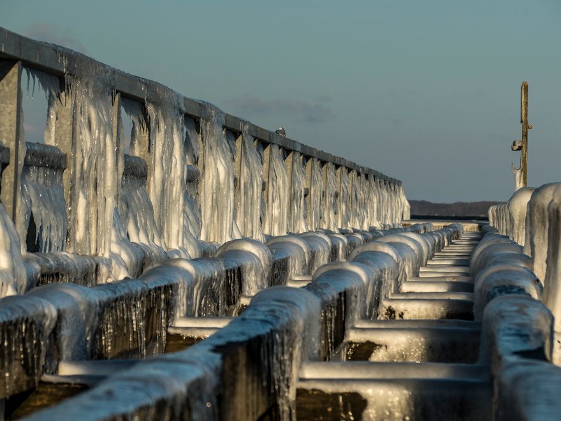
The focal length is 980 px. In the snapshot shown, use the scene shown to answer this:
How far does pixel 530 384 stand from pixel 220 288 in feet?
17.2

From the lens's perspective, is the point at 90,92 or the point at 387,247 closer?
the point at 90,92

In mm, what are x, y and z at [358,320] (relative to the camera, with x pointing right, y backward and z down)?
(643, -8051, 905)

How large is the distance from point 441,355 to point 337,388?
2012 mm

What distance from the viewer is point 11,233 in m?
6.88

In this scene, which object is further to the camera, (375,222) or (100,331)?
(375,222)

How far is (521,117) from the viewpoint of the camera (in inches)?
1859

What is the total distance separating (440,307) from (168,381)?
19.8 ft

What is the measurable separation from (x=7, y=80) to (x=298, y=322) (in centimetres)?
311

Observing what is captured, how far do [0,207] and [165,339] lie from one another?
5.04ft

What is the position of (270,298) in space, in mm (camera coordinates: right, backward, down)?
(-59, -5860, 529)

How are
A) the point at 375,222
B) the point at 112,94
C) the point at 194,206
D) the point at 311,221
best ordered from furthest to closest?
the point at 375,222, the point at 311,221, the point at 194,206, the point at 112,94

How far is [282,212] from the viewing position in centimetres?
1911

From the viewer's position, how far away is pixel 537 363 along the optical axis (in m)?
4.08

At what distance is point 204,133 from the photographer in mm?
13264

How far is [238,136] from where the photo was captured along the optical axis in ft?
50.7

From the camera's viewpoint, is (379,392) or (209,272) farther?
(209,272)

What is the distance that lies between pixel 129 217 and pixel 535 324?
5.71 metres

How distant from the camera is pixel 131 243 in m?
9.63

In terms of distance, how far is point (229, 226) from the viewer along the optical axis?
45.0ft

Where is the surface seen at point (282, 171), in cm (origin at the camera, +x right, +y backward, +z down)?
(3, -1892, -75)

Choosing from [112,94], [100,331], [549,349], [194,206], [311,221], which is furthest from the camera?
[311,221]

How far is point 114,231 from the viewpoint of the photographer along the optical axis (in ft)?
30.2
